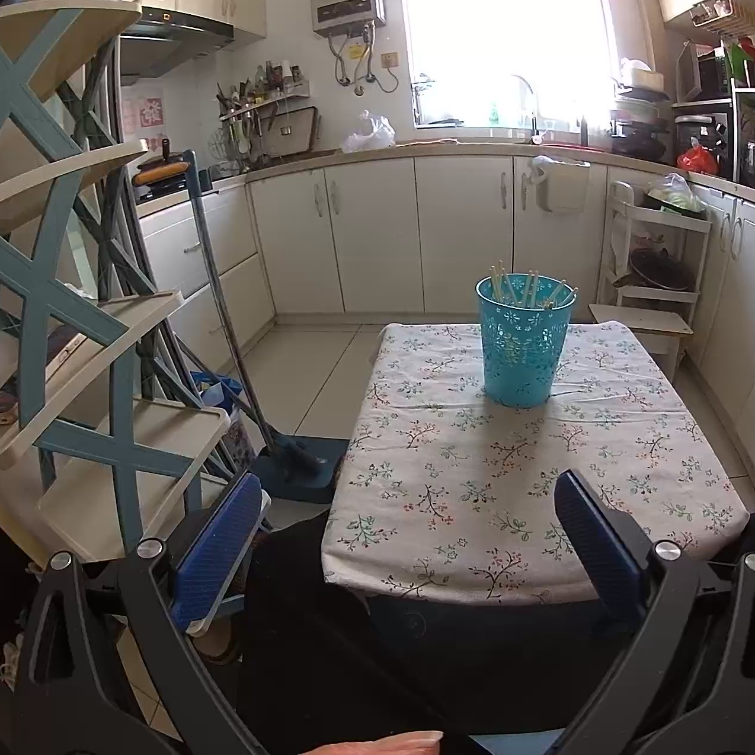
3D distance between the small white cart near (661, 294) and the floral cloth near (528, 476): 109.0 centimeters
the turquoise perforated holder near (521, 342) tip-to-tip length: 19.6 centimeters
depth to the turquoise perforated holder near (521, 342): 43.7 centimeters
farther from viewpoint the floral cloth near (528, 476) vs the small white cart near (661, 294): the small white cart
